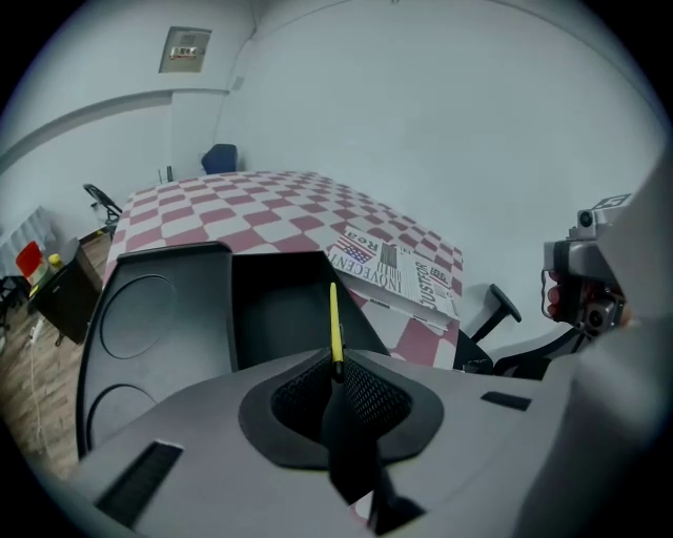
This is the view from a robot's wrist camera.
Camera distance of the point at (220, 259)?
0.145 meters

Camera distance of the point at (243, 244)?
0.270 meters

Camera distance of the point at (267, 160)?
1.195 meters

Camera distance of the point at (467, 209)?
0.550 meters

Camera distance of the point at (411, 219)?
0.726 meters

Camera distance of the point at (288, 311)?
0.199 meters

